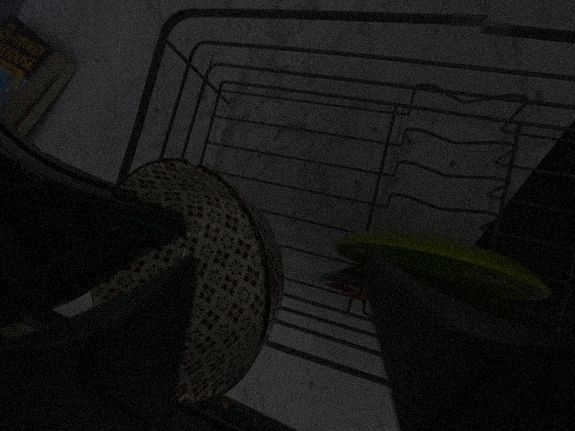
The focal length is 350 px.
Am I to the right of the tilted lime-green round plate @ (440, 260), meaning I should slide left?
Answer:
no
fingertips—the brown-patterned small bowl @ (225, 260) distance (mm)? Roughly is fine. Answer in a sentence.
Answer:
The brown-patterned small bowl @ (225, 260) is located 62 millimetres from the end effector's fingertips.
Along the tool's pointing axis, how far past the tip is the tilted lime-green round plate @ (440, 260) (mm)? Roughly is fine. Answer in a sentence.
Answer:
The approach depth from the fingertips to the tilted lime-green round plate @ (440, 260) is about 32 millimetres.
